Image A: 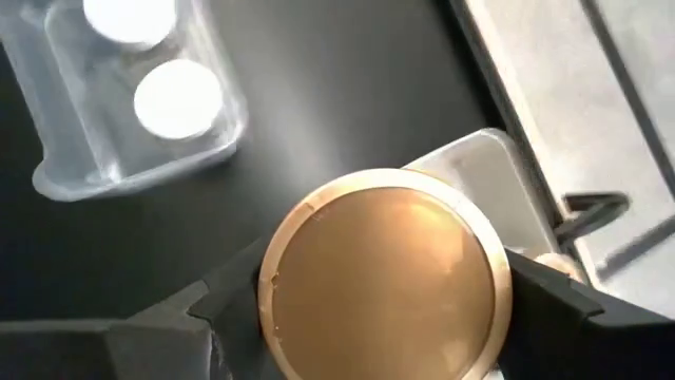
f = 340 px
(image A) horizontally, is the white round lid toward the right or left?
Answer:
Left.
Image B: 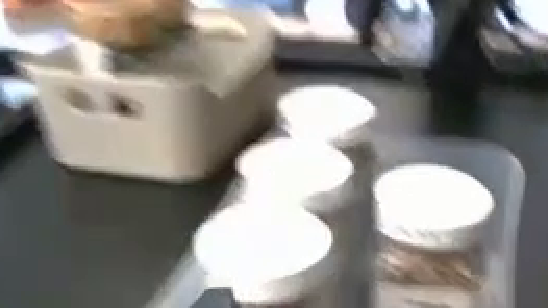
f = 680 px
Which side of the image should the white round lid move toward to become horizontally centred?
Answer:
Left.
